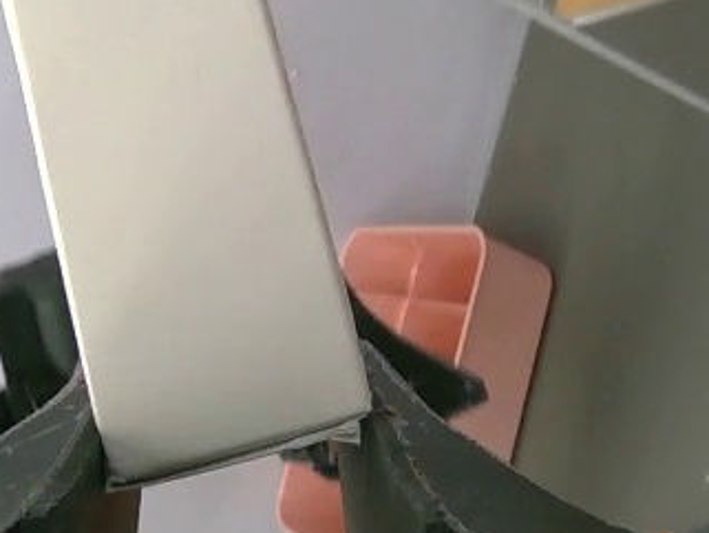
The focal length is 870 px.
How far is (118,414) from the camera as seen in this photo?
102mm

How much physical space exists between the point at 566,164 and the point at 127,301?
0.703 metres

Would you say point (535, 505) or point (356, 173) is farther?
point (356, 173)

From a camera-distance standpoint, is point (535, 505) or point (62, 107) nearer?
point (535, 505)

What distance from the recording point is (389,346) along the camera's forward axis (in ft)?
1.411

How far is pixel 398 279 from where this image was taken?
2.729ft

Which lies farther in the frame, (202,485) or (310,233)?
(202,485)

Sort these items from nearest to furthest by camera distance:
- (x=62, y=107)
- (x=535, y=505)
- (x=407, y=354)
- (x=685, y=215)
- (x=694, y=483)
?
(x=535, y=505)
(x=62, y=107)
(x=407, y=354)
(x=694, y=483)
(x=685, y=215)

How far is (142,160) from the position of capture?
0.347 feet

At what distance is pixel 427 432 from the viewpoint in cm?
10.3

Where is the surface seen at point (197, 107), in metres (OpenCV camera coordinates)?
(-0.020, -0.020, 0.108)

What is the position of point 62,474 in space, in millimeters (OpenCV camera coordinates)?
(-30, 21, 86)

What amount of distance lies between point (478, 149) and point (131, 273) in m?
0.869

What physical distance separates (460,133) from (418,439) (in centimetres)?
86.2

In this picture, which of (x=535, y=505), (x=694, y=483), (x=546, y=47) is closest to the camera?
(x=535, y=505)

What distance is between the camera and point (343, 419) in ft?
0.355

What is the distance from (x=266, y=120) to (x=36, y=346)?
11.96 inches

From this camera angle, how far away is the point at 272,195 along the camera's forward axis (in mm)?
108

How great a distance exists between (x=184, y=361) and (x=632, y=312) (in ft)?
1.971

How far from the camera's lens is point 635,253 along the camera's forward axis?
0.675 m

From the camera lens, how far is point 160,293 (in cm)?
10.4

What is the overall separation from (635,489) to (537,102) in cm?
37.0

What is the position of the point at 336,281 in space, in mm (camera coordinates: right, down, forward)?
(-2, 2, 110)
